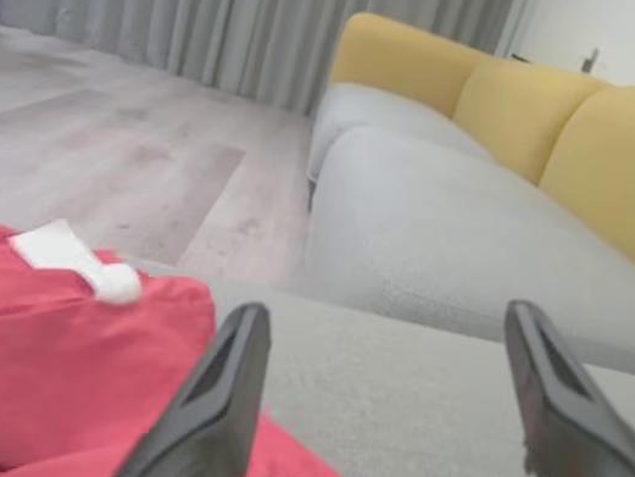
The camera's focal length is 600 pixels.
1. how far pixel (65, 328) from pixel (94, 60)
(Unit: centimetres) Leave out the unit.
332.3
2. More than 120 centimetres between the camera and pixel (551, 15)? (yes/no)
Yes
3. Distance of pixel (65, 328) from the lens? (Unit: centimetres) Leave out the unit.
21.7
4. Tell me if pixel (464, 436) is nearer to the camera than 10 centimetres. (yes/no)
No
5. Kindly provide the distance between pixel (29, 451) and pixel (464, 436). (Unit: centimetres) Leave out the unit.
21.5
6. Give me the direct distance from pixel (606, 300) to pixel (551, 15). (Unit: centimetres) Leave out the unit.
246.4
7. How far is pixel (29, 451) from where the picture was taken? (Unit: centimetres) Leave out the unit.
19.5
